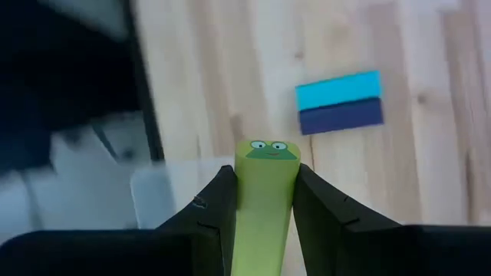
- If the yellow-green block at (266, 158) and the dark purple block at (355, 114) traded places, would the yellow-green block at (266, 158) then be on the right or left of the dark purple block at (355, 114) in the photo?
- right
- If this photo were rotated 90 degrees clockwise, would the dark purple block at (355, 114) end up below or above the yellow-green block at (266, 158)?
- below
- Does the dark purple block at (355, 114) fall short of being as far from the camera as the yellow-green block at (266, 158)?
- no
